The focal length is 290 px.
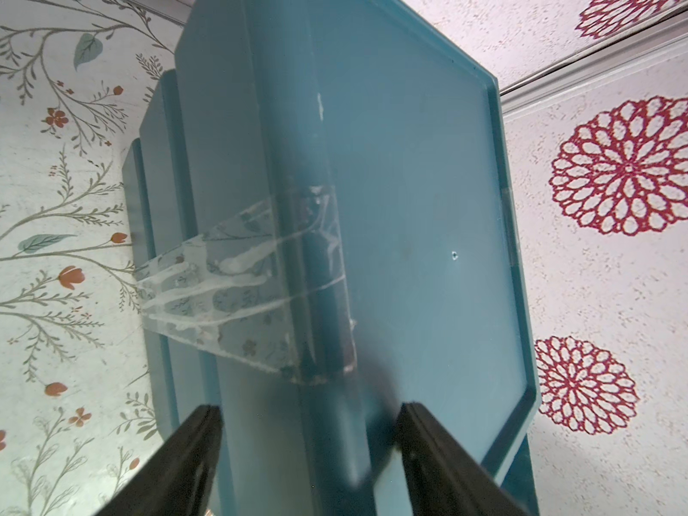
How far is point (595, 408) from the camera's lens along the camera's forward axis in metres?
0.588

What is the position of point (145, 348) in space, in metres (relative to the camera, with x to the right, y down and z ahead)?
(-0.161, 0.069, 0.219)

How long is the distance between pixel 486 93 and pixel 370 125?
0.428ft

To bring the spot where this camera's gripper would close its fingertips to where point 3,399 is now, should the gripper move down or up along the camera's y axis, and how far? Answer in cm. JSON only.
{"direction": "down", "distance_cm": 3.7}

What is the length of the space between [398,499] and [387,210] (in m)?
0.086

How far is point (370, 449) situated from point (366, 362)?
2.3 centimetres

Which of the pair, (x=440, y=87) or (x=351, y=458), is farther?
(x=440, y=87)

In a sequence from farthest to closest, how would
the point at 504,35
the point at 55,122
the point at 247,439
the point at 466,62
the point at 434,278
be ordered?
1. the point at 504,35
2. the point at 55,122
3. the point at 466,62
4. the point at 434,278
5. the point at 247,439

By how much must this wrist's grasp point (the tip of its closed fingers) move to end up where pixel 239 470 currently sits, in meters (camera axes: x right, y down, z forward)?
(-0.032, 0.029, 0.015)

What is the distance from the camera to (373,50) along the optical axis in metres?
0.106

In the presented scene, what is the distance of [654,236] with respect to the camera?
52.1 centimetres

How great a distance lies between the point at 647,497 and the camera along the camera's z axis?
0.551m

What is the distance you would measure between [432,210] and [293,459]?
0.334 ft

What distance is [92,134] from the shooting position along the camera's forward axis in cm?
21.2

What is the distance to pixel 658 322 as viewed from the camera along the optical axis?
0.525 meters

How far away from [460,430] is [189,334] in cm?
12.9

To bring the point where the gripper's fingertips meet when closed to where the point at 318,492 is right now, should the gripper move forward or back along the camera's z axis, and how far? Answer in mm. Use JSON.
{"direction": "back", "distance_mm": 21}

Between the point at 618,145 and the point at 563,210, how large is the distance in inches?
4.67

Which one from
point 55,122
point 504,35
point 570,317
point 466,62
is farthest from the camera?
point 570,317

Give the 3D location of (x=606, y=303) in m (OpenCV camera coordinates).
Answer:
(0.464, 0.077, 0.567)

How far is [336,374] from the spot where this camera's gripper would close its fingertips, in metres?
0.032

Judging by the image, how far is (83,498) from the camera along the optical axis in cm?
19.0

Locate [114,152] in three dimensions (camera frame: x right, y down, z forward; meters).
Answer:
(-0.191, -0.082, 0.221)

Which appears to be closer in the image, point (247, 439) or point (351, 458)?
point (351, 458)

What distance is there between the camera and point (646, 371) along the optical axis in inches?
21.23

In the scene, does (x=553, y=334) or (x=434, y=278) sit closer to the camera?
(x=434, y=278)

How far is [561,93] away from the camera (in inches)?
22.77
